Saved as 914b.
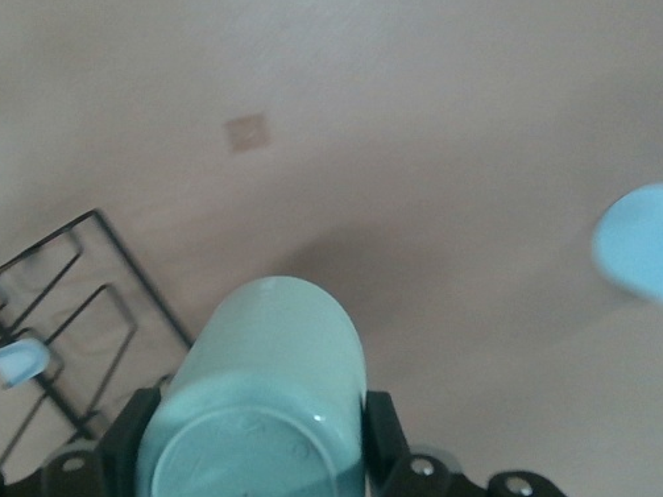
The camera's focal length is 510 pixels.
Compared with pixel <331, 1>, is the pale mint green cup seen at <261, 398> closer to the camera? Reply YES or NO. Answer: YES
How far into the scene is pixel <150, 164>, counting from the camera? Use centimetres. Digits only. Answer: 36
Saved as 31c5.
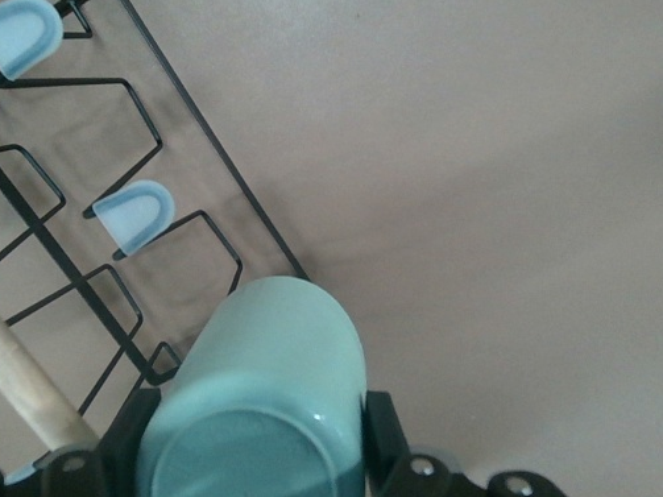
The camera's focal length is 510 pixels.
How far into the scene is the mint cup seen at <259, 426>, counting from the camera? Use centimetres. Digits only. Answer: 12
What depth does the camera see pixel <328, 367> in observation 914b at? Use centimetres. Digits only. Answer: 14
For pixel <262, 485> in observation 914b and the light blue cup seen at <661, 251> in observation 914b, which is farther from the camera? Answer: light blue cup seen at <661, 251> in observation 914b
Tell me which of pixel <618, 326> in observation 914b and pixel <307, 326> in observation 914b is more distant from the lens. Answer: pixel <618, 326> in observation 914b
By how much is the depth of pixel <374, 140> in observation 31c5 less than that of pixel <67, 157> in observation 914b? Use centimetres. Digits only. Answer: 5
